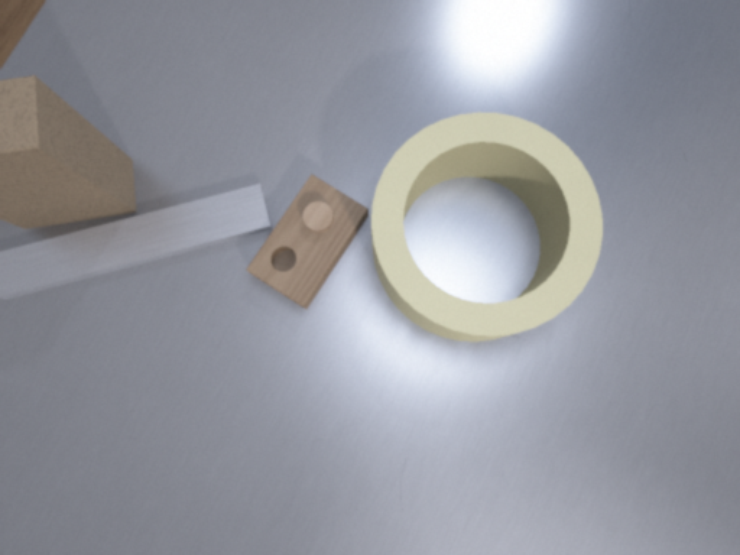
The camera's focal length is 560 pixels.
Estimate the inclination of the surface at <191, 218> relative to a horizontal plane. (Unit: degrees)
about 0 deg
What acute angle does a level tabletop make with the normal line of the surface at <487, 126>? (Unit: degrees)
about 90 deg
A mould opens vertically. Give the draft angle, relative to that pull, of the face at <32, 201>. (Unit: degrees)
about 0 deg
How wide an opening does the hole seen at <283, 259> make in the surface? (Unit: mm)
about 13 mm
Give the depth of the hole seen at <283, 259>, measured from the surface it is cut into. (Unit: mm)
about 9 mm
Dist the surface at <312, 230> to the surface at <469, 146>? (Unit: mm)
about 88 mm
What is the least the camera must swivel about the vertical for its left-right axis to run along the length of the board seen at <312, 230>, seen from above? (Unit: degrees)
about 57 deg
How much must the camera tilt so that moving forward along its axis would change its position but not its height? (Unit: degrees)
about 80 deg
